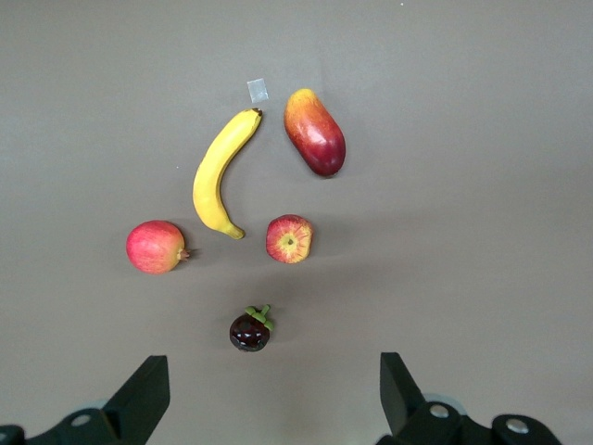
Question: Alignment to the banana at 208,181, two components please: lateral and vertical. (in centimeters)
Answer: left: 11.7 cm; up: 9.5 cm

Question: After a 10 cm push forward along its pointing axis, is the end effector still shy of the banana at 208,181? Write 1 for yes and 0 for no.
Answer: 1

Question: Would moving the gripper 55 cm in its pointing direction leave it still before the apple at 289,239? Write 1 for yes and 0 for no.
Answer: 0

